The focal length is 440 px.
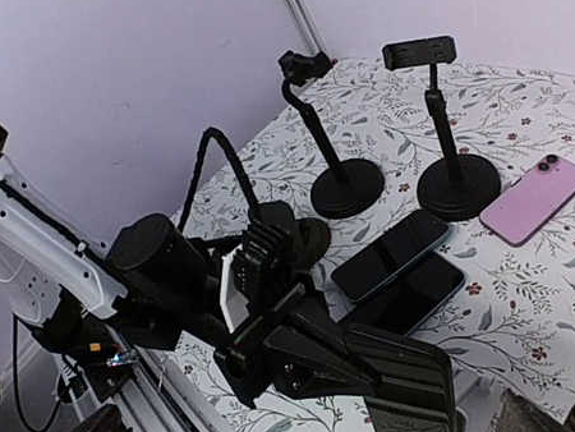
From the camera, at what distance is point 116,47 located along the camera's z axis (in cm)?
72.7

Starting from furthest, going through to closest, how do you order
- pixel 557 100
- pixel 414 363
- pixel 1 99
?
pixel 1 99, pixel 557 100, pixel 414 363

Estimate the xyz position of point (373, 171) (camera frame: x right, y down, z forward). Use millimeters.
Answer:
(124, -63, 615)

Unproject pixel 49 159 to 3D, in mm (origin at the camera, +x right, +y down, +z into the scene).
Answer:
(-434, -101, 708)

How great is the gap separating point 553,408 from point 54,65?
0.856 metres

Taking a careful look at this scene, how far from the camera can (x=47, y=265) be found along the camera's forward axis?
1.133 ft

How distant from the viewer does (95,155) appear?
762mm

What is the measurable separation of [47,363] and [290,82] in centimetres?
62.7

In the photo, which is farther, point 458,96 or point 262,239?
point 458,96

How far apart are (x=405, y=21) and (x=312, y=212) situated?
0.433 m

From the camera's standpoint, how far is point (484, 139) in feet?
1.890

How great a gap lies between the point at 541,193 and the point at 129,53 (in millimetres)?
722

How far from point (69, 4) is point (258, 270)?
0.675 m

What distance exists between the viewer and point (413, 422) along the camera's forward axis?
0.894 feet

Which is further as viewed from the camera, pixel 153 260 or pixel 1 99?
pixel 1 99

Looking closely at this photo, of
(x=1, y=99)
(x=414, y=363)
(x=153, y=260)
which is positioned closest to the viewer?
(x=414, y=363)

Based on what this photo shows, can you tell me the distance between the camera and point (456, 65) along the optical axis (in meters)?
0.738

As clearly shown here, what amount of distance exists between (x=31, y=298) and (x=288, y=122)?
0.585 meters

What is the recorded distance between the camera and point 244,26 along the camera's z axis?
2.873 feet

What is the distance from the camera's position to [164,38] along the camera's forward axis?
77.9cm

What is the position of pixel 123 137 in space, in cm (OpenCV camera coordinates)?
(-31.6, -14.9, 78.9)

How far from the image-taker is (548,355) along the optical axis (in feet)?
1.119

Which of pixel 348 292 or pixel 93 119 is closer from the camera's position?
pixel 348 292
